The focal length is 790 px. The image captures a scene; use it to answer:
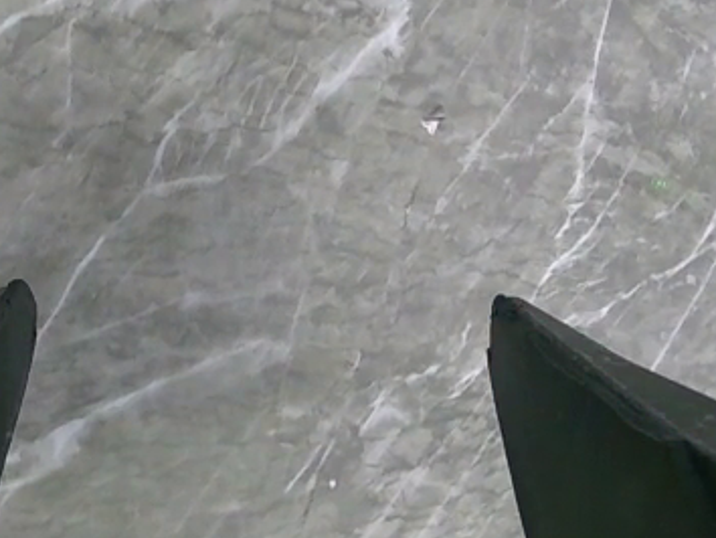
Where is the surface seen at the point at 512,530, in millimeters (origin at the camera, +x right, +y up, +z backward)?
(78, -133, -421)

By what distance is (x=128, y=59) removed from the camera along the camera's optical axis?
0.831 feet

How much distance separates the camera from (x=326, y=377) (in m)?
0.332

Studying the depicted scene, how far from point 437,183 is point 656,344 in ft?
0.601

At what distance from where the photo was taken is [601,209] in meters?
0.394

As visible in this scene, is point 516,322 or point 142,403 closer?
point 516,322

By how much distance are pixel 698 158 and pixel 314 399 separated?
0.242 m

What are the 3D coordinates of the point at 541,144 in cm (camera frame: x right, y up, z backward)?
(8.2, 5.6, -36.1)

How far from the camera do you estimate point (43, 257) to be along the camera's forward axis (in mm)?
256

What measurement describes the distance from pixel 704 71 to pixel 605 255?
107 millimetres

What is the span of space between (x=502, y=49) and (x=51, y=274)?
0.204 metres

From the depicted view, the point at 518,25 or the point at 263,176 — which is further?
the point at 518,25

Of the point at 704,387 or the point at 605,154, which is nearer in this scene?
the point at 605,154

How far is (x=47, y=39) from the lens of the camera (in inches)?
9.38

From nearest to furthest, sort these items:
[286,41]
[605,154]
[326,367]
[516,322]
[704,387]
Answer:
[516,322]
[286,41]
[326,367]
[605,154]
[704,387]

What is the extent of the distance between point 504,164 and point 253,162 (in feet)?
0.399

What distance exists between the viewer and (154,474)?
30.1cm

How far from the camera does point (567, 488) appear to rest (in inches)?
4.45

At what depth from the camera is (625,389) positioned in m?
0.101

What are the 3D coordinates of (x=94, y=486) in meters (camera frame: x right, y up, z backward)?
(-0.097, -0.080, -0.289)

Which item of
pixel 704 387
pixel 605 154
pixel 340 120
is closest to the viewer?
pixel 340 120

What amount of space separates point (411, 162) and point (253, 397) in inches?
4.49

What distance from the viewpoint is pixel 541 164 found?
36.4 centimetres
